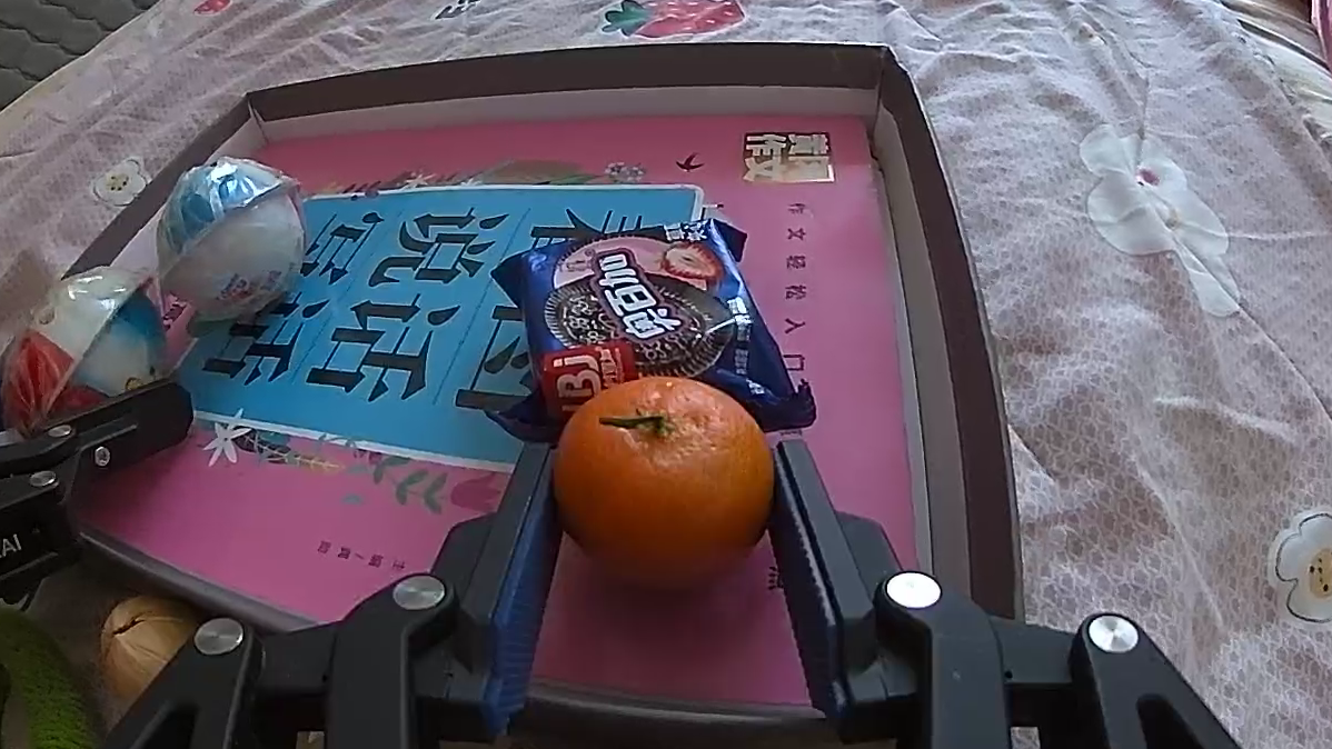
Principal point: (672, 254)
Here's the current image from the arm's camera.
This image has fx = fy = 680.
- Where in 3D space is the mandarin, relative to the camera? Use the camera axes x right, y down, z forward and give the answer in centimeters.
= -0.1, 2.9, 9.8
